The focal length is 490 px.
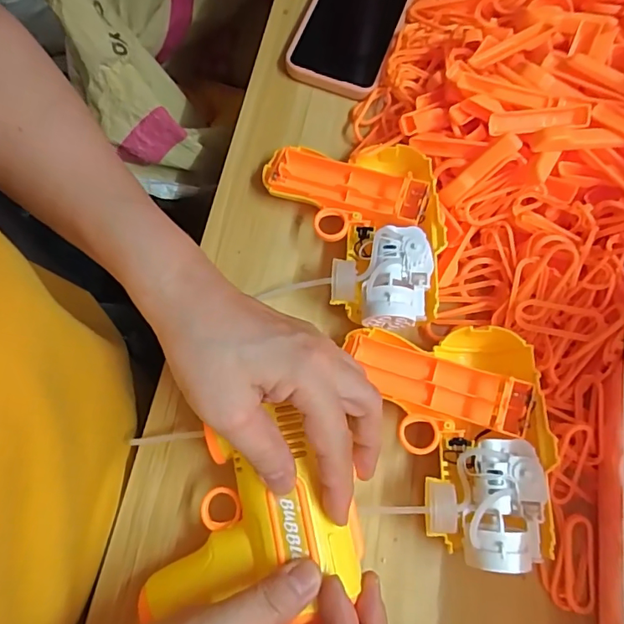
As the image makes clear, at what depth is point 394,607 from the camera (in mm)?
298

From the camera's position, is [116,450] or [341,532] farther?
[116,450]

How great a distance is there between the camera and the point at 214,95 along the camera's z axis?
877mm

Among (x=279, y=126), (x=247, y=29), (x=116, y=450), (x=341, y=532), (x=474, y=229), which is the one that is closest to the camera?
(x=341, y=532)

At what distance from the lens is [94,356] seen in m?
0.273

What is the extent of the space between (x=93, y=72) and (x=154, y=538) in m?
0.371

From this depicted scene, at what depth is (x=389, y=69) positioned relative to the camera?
1.254 ft

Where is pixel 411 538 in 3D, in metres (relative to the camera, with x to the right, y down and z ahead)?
(0.060, 0.138, 0.305)

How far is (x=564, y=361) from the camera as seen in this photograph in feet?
1.074

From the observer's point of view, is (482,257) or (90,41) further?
(90,41)

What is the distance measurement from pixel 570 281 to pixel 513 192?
70mm

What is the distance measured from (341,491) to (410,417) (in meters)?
0.077

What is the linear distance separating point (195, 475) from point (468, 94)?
12.19 inches

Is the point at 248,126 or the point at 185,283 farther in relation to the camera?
the point at 248,126

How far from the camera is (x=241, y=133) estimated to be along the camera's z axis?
1.304 ft

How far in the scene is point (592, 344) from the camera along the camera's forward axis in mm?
317

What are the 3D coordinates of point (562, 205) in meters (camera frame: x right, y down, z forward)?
(0.166, -0.071, 0.331)

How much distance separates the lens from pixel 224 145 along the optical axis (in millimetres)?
460

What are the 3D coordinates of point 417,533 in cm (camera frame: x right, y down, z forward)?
(6.4, 13.5, 30.5)

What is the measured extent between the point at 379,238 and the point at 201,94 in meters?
0.698

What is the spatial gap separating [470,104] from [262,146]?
6.08 inches

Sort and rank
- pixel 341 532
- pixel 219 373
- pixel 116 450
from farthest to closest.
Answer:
pixel 116 450
pixel 341 532
pixel 219 373

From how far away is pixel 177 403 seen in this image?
1.055 feet
